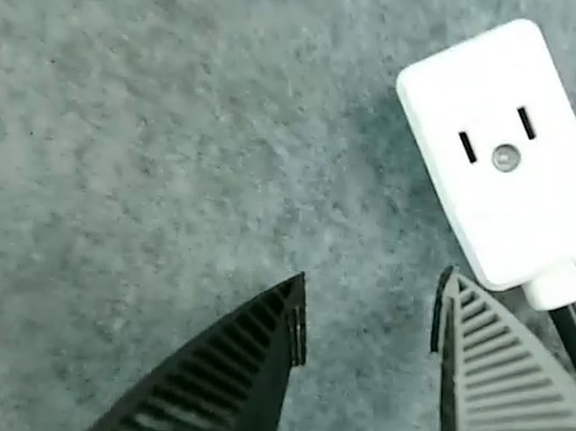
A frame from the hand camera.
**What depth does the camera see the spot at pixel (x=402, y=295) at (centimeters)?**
13.3 centimeters.

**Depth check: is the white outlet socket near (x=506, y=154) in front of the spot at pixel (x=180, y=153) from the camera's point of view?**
Yes.

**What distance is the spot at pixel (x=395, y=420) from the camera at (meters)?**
0.136 meters.

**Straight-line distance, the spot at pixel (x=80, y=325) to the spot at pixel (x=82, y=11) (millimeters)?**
85 millimeters.

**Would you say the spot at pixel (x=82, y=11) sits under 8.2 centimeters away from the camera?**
No.

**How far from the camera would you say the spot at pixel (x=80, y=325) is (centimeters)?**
16.2 centimeters.

